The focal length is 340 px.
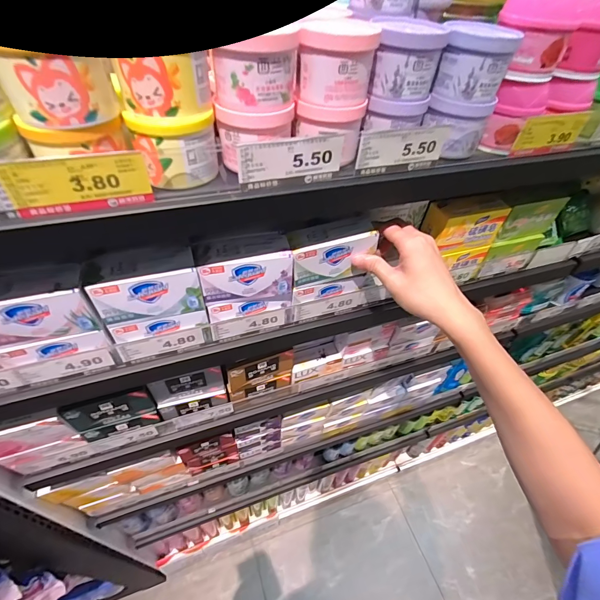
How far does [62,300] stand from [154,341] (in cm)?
10.4

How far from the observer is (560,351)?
1026 mm

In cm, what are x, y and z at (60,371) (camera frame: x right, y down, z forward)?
(-25.4, 7.6, 36.7)

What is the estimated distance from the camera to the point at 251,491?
981 millimetres

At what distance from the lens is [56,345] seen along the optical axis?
1.143ft

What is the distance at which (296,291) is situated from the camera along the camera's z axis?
1.346 feet

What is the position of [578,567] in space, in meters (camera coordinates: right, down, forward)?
(0.230, 0.221, 0.283)

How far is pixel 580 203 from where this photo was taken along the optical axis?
0.61m

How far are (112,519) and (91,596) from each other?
53.6cm

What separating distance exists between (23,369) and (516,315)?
32.22 inches

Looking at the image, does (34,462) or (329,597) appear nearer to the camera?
(34,462)

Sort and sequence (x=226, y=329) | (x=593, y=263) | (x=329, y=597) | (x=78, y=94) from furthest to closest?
(x=329, y=597)
(x=593, y=263)
(x=226, y=329)
(x=78, y=94)

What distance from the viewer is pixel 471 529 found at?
1.33 metres

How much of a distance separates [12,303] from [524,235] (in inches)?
24.29

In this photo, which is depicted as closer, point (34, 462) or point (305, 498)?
point (34, 462)

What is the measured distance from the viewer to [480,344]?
13.28 inches

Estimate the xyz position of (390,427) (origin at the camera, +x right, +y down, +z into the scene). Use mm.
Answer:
(274, 388, 1043)

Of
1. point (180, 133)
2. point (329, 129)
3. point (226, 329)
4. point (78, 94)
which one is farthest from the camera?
point (226, 329)

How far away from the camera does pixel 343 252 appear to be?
15.02 inches

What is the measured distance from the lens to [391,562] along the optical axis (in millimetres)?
1297

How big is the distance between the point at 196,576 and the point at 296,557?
360 mm

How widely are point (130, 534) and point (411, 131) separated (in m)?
1.09

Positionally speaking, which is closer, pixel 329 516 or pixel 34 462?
pixel 34 462
